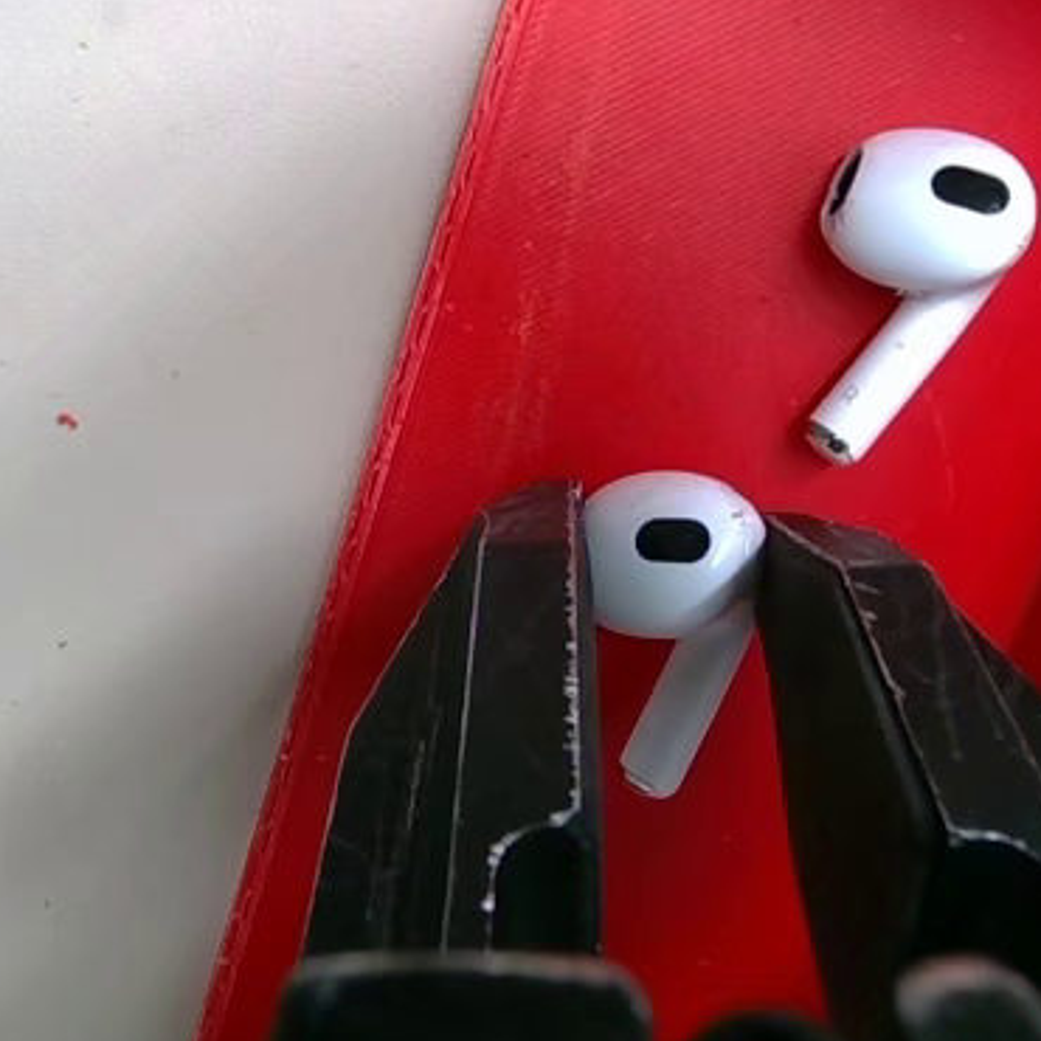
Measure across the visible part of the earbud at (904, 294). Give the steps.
Actual span ≈ 1.6 cm
Edge pixels: (821, 231), (957, 335)
Span in pixels = √((957 - 821)² + (335 - 231)²) = 171 px
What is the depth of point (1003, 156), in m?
0.095
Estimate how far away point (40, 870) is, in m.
0.102
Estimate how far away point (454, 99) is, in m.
0.097
